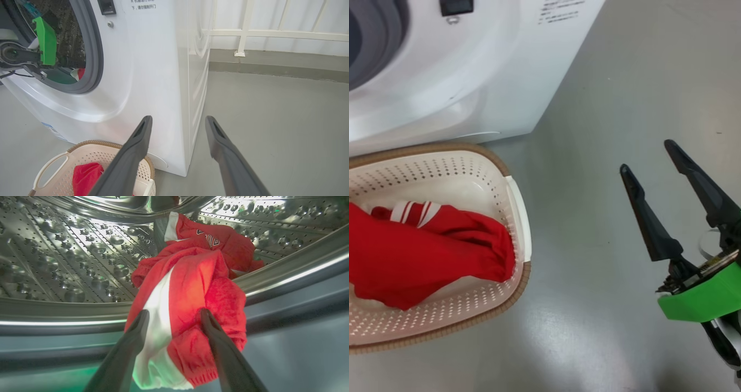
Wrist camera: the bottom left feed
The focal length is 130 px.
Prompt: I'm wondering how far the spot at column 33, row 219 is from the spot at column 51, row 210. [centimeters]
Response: 4.2

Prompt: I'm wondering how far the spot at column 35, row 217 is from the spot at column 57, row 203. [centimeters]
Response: 5.7

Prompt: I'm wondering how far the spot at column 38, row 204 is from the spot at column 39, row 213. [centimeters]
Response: 2.2

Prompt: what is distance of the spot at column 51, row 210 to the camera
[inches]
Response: 9.9

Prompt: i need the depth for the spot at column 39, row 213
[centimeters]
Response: 23.6

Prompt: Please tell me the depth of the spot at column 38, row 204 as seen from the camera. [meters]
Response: 0.238

